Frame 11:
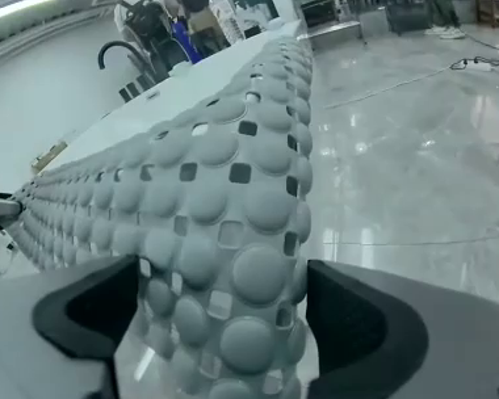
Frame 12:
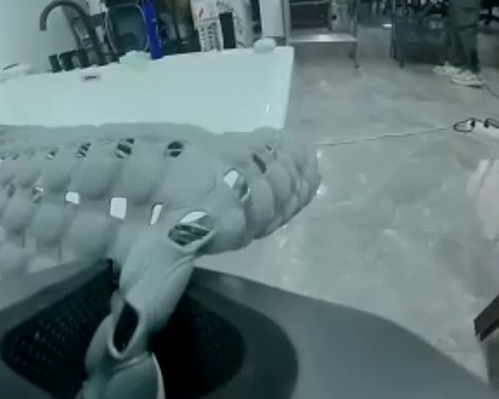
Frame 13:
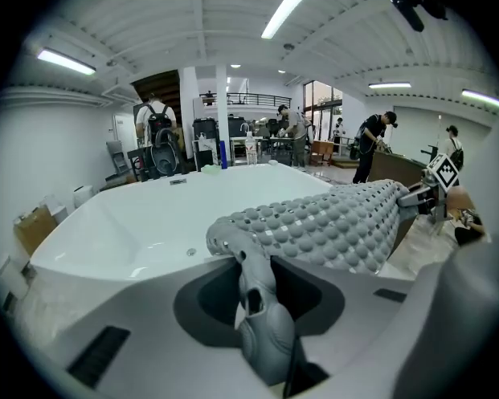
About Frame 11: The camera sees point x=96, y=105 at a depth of 2.83 m.
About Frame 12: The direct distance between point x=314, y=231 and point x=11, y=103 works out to 1.54 m.
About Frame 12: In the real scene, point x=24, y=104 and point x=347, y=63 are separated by 2.71 m, point to point.
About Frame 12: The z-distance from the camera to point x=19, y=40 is 2.31 m.
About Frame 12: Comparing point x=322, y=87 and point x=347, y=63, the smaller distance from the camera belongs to point x=322, y=87.
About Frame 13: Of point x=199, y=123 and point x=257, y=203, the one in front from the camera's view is point x=257, y=203.
